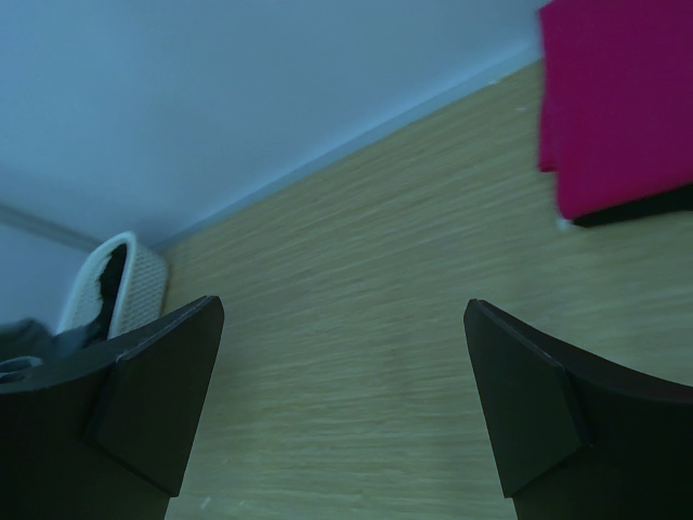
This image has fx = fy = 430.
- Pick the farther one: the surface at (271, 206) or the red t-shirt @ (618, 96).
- The surface at (271, 206) is more distant.
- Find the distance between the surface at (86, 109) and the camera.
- The surface at (86, 109) sits about 22.2 inches away.
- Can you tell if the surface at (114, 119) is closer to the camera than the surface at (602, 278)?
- no
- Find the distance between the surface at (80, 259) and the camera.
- It's about 34.3 inches away.
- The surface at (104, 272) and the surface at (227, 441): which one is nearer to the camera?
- The surface at (227, 441) is closer to the camera.
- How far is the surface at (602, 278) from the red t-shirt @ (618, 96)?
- Close to 5.4 inches.
